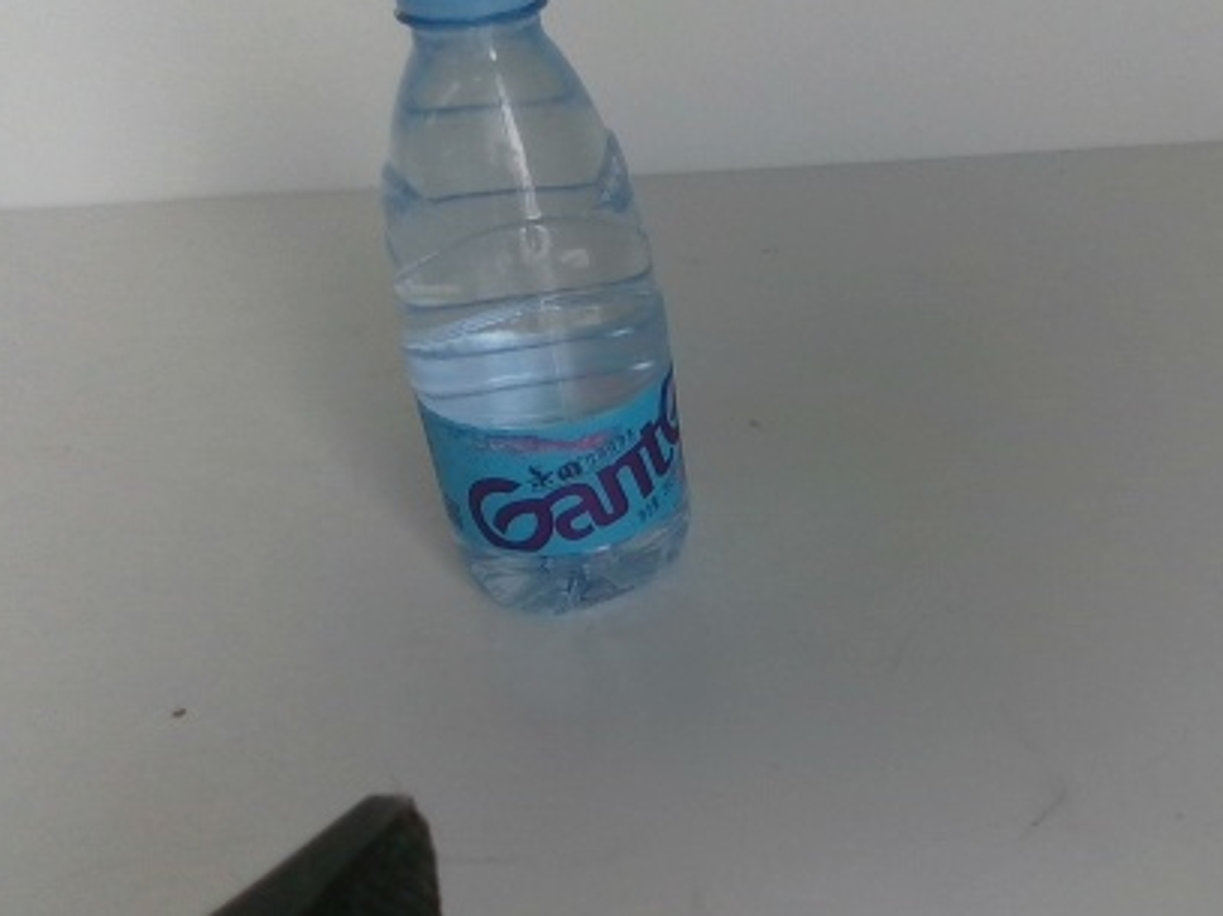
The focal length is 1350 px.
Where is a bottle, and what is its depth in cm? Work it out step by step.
Location: (515, 235)
Endpoints: (401, 310), (653, 273)
Apparent size = sqrt((653 - 401)**2 + (310 - 273)**2) = 255 px
Real size ~ 6.1 cm
Distance = focal length * real size / apparent size = 1350 * 6.1 / 255 = 32.3 cm
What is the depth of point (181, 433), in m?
0.46
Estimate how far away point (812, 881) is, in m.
0.28
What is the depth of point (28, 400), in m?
0.49
